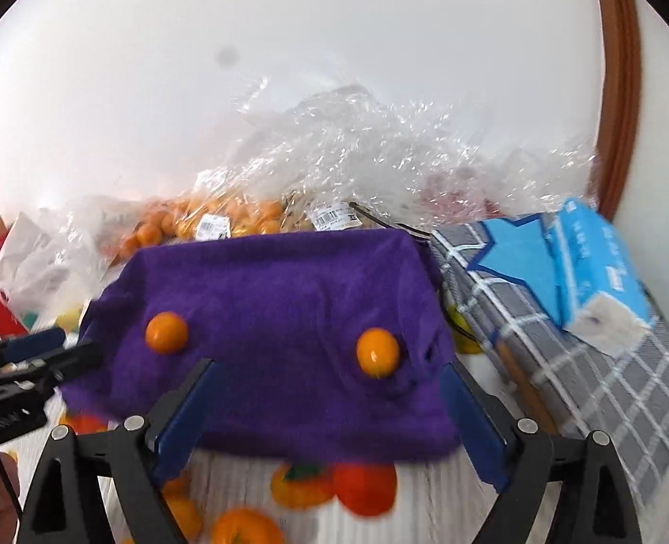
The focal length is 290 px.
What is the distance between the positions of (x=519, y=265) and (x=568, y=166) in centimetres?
29.5

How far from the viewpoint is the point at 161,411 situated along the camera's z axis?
0.07m

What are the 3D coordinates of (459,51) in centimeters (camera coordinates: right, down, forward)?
(17.3, -30.6, 29.3)

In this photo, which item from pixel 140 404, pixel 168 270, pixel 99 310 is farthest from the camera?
pixel 168 270

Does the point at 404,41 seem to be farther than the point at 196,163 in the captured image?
No

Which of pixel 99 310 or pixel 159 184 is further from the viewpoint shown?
pixel 159 184

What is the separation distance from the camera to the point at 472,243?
25.3 cm

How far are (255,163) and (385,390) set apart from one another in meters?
0.34

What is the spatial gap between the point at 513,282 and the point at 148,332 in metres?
0.33

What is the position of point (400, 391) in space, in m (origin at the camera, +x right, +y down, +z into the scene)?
(0.048, 0.086, 0.197)

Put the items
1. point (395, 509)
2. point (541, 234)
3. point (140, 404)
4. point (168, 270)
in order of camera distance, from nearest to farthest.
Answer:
point (395, 509), point (140, 404), point (541, 234), point (168, 270)

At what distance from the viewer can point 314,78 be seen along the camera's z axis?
335 mm

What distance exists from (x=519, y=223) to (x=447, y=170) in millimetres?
123

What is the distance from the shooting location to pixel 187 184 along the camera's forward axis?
1.407 ft

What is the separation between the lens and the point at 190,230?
37.6cm

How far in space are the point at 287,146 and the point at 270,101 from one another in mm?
73

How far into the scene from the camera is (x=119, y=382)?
0.21m

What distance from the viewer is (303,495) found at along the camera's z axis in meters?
0.15

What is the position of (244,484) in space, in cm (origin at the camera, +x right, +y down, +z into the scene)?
(-6.1, 14.5, 15.6)

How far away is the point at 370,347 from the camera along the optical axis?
8.07 inches

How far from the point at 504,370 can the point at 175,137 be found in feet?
1.70

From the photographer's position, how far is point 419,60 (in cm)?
31.0

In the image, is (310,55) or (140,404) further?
(310,55)
